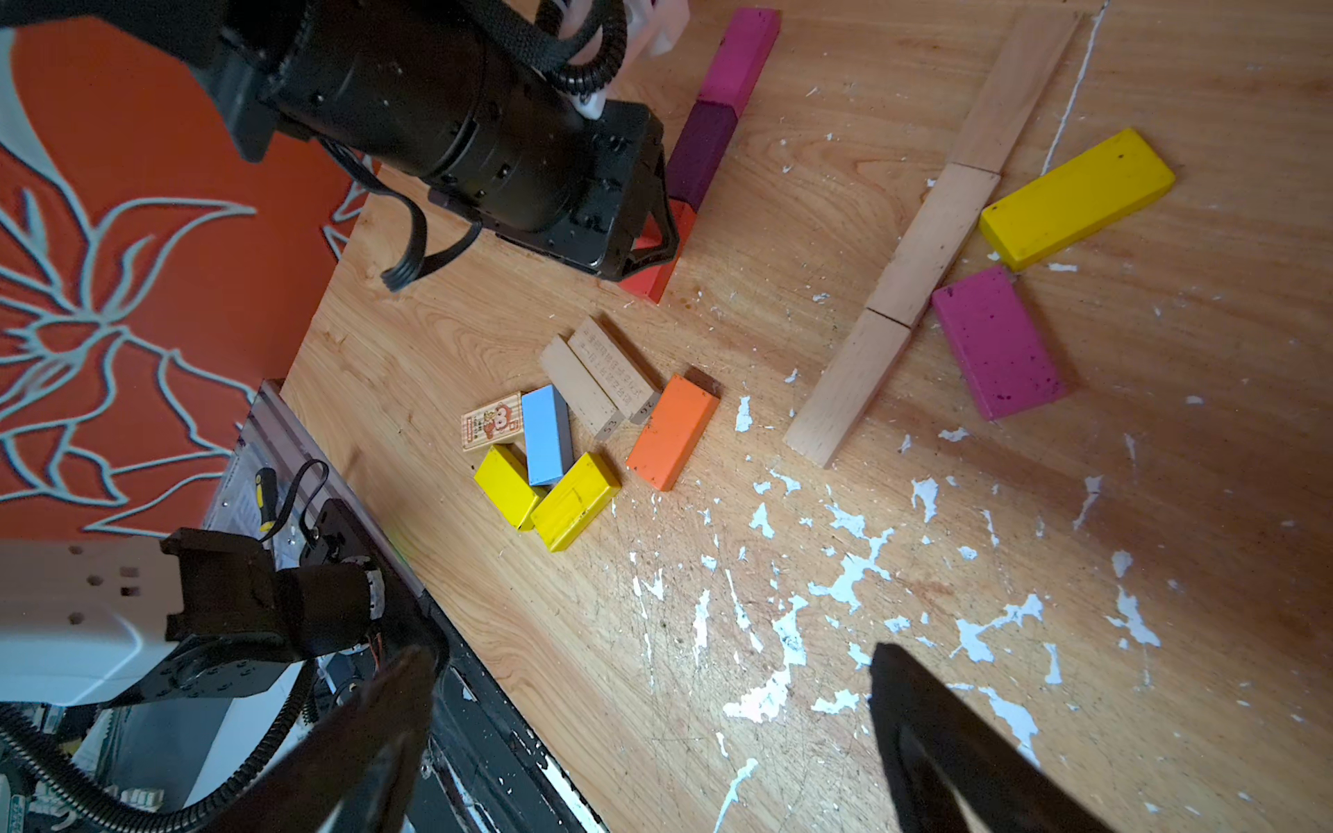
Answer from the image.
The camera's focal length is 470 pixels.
Query: Would moving the yellow block at [1113, 178] rightward in the camera view bring it horizontally closer to the plain wood block at [835, 406]?
Result: no
Query: Starting at the plain wood block at [835, 406] in the picture, which direction, right or left, leads horizontally to the yellow block at [1113, 178]?
Result: right
Query: Tapping the magenta block at [997, 345] on its right edge sends it which way, away from the centre or toward the centre of the image?
Result: toward the centre
Query: Suppose the picture is drawn on a screen starting at its top row. Which shows up first, the magenta block at [997, 345] or the yellow block at [1113, 178]?
Result: the yellow block
